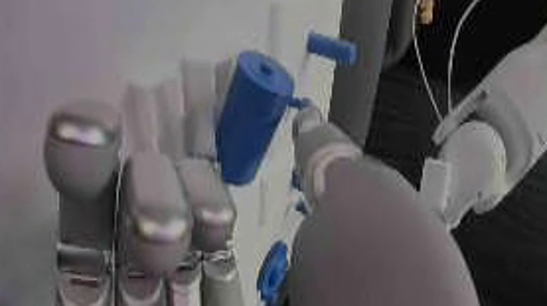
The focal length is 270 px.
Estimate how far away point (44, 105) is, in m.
0.083
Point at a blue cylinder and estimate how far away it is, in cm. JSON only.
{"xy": [259, 93], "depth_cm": 13.0}
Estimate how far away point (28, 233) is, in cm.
9.0
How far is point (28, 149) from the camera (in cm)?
8.2
